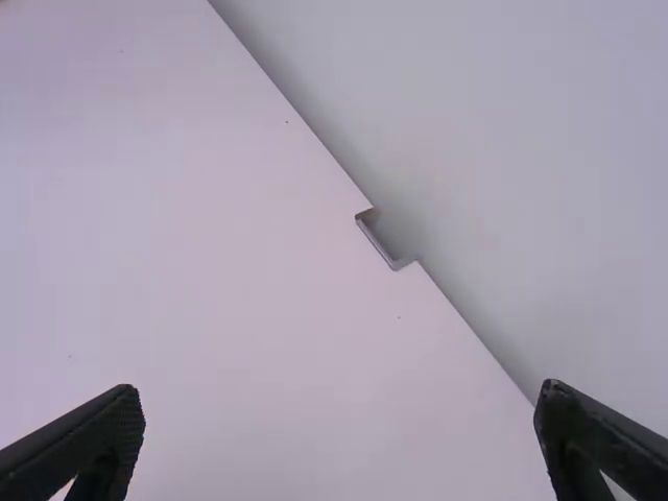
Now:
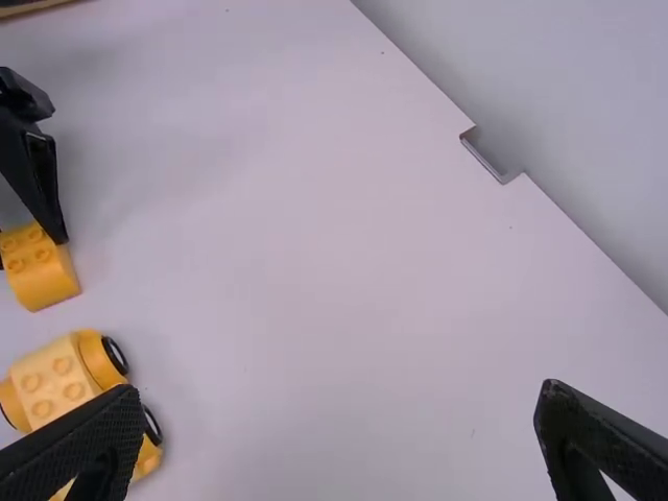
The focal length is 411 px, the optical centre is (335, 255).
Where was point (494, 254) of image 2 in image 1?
[379, 347]
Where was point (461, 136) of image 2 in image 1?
[357, 216]
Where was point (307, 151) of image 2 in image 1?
[181, 214]
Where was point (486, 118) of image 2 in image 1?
[384, 198]
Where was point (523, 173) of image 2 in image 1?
[415, 261]
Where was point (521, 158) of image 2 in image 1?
[415, 243]
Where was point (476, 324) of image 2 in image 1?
[353, 430]
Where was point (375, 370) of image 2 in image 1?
[222, 492]
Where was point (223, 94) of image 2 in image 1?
[91, 138]
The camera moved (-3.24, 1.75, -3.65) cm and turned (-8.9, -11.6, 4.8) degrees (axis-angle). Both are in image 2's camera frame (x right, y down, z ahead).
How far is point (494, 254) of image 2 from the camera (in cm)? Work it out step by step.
Same point in image 1: (379, 347)
Lens distortion: small
Corrected for the turn = (379, 347) rotated by (8.9, 11.6, -4.8) degrees = (470, 277)
Disparity in x = 470 - 494 = -24 px
Pixels from centre = 470 - 335 = 135 px
Depth = (focal length * move right - pixels from centre * move ahead) / disparity = (411 * (-3.24) - 135 * (-3.65)) / (-24) = (-1331.64 - (-492.75)) / (-24) = -838.89 / (-24) = 35.0 cm
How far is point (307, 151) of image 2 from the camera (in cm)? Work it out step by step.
Same point in image 1: (181, 214)
Lens distortion: small
Corrected for the turn = (181, 214) rotated by (8.9, 11.6, -4.8) degrees = (262, 161)
Disparity in x = 262 - 307 = -45 px
Pixels from centre = 262 - 335 = -73 px
Depth = (focal length * move right - pixels from centre * move ahead) / disparity = (411 * (-3.24) - (-73) * (-3.65)) / (-45) = (-1331.64 - 266.45) / (-45) = -1598.09 / (-45) = 35.5 cm
